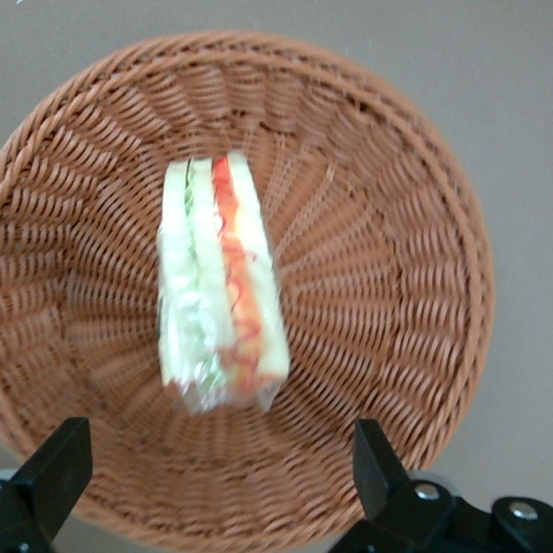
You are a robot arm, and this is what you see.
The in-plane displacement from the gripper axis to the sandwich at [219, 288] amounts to 0.2 inches to the left and 1.8 inches up.
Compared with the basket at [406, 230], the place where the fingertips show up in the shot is lower.
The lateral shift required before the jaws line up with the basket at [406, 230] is 4.0 inches to the right.
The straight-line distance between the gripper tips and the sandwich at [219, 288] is 2.2 inches.
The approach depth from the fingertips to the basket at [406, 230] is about 4.7 inches.
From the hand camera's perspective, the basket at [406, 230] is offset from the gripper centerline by 2.5 inches up.
